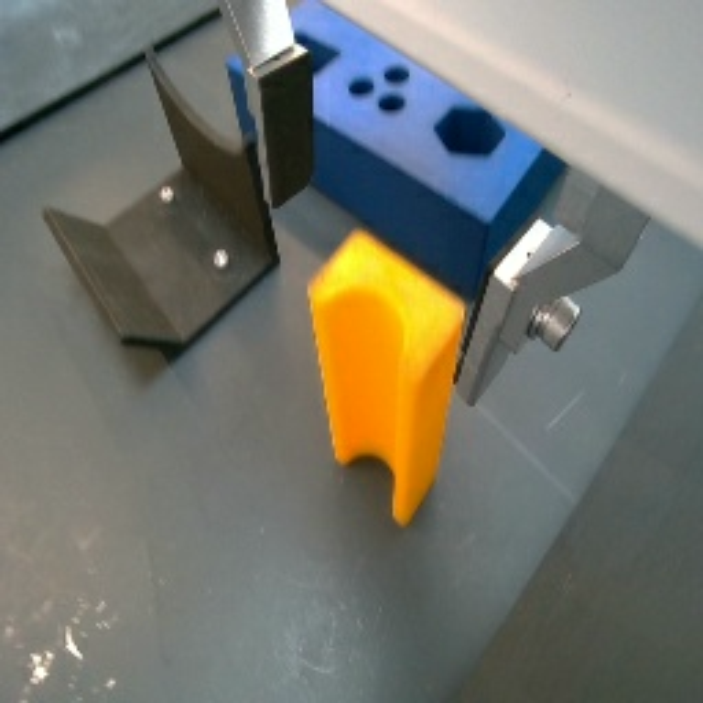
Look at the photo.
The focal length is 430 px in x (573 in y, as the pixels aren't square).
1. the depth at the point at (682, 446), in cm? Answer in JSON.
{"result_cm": 18.7}
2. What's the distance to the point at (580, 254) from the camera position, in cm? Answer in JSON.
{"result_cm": 9.0}
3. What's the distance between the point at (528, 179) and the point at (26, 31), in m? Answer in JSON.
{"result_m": 0.454}
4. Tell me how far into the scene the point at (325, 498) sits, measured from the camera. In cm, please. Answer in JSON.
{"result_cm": 22.1}
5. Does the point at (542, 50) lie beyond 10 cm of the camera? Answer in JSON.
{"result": false}
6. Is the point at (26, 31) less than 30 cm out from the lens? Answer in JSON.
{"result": false}
